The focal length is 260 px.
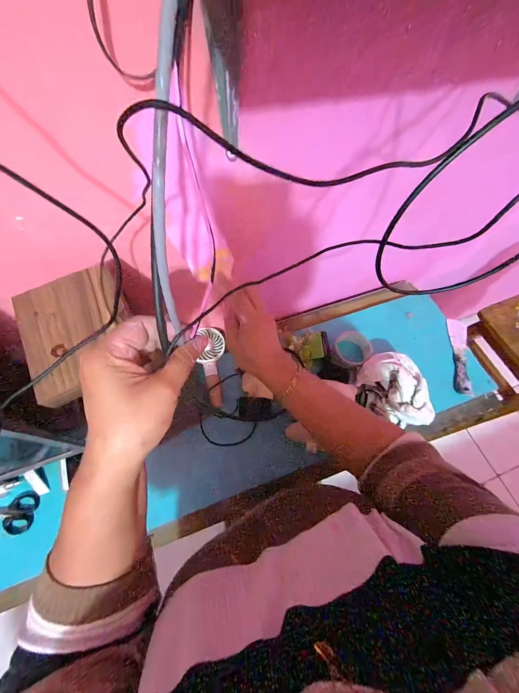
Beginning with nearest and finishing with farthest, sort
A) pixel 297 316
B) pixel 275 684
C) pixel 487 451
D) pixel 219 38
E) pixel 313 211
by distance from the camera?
1. pixel 275 684
2. pixel 219 38
3. pixel 313 211
4. pixel 297 316
5. pixel 487 451

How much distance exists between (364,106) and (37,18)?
1.111ft

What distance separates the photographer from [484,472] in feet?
4.144

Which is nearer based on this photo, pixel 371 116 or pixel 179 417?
pixel 371 116

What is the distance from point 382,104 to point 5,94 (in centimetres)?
39.5

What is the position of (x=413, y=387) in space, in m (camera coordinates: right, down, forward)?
(0.315, 0.084, 0.530)

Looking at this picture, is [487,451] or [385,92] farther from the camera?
[487,451]

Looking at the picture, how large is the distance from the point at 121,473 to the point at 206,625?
0.147 metres

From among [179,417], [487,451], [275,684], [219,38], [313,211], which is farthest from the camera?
[487,451]

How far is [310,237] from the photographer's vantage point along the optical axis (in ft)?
1.505

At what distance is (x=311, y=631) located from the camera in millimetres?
197

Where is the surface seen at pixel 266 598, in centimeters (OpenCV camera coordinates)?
(0.6, 21.6, 22.2)

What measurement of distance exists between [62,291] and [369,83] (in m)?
0.447

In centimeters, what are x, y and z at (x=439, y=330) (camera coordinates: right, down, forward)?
(46.7, -4.2, 67.6)

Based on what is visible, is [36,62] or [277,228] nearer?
[36,62]

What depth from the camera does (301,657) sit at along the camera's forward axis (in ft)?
0.613

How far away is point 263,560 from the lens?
255 millimetres

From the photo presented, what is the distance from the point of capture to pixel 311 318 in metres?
0.707

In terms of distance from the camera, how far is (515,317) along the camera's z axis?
0.710 meters

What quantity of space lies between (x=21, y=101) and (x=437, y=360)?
0.820 meters

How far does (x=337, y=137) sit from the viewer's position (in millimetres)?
360

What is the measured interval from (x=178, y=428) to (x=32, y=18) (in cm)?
53.9

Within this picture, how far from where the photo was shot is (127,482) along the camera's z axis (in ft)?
0.645
